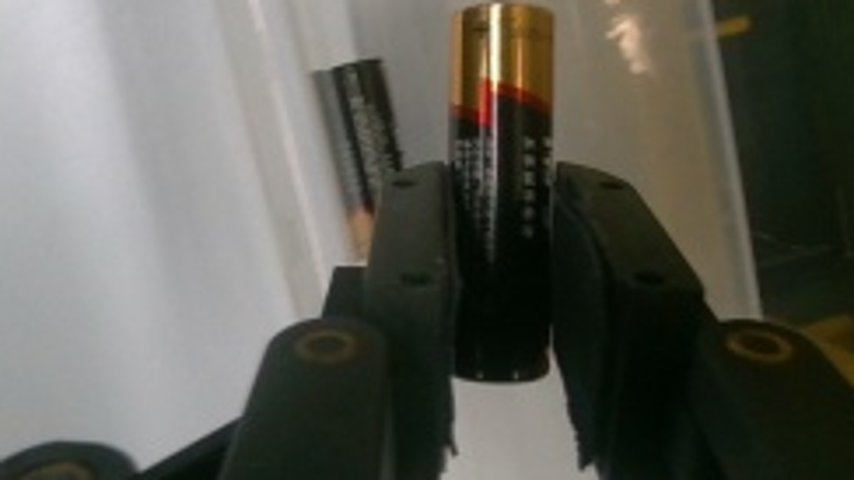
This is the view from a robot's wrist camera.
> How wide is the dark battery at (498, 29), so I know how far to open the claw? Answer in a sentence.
My estimate is 12 millimeters.
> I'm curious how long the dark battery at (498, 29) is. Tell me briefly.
Roughly 50 millimeters at its longest.
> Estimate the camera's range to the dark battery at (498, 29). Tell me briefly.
100 millimeters, roughly.
